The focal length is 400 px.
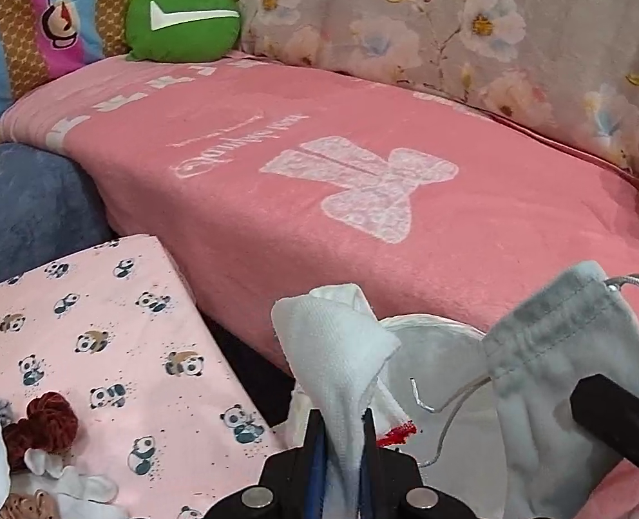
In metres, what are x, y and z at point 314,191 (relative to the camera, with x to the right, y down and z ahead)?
(-0.007, -0.081, 0.469)

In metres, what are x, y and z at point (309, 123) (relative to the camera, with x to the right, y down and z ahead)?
(-0.019, -0.235, 0.658)

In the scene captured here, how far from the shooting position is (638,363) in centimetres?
10.6

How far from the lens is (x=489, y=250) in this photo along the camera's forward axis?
0.436 meters

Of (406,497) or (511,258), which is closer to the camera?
(406,497)

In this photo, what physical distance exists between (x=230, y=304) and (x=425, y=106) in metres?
0.608

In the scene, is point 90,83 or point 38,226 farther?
point 90,83

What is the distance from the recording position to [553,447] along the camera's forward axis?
12.4cm

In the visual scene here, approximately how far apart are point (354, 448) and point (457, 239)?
37.7cm

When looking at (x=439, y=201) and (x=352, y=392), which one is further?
(x=439, y=201)

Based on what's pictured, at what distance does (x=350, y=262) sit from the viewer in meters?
0.409

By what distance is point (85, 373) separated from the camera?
11.71 inches

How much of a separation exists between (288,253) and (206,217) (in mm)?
124

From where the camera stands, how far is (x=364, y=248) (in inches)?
16.15

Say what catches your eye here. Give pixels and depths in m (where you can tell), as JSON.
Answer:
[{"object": "white sock", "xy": [335, 350]}, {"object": "grey pouch", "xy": [561, 363], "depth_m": 0.129}, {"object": "white bin", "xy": [438, 344], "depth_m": 0.377}]

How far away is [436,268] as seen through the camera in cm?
39.7

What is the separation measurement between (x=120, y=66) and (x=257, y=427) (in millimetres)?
1054

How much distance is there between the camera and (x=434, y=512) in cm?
6.4
